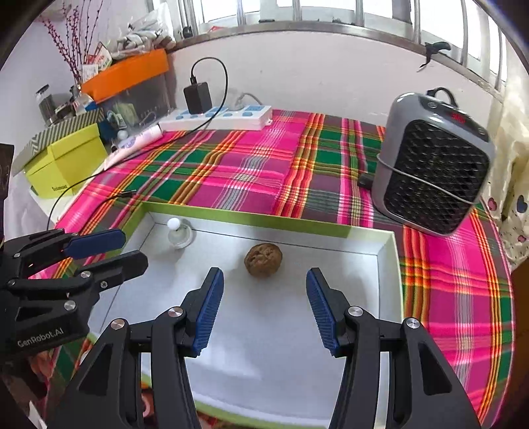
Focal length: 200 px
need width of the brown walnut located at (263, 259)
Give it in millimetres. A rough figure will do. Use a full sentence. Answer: In reality, the brown walnut located at (263, 259) is 29 millimetres wide.
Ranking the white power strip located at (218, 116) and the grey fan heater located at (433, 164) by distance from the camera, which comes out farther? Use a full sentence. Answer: Of the white power strip located at (218, 116) and the grey fan heater located at (433, 164), the more remote from the camera is the white power strip.
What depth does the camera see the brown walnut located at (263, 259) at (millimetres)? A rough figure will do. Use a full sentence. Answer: In camera coordinates, the brown walnut located at (263, 259) has a depth of 149 millimetres.
